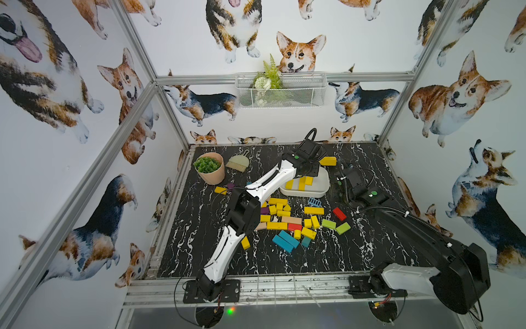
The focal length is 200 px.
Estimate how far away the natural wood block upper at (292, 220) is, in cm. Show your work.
Edge pixels: (281, 218), (302, 221)
Actual span ≈ 9.2 cm
Apparent span = √((302 − 281)² + (221 − 218)²) = 21 px
Distance = focal length × actual span ÷ apparent span = 200 × 9.2 ÷ 21 = 87.6 cm
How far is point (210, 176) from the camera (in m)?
0.977
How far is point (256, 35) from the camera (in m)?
0.829
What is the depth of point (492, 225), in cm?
64.6
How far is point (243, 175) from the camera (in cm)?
110.2
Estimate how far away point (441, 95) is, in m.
0.836
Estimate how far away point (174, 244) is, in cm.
87.0
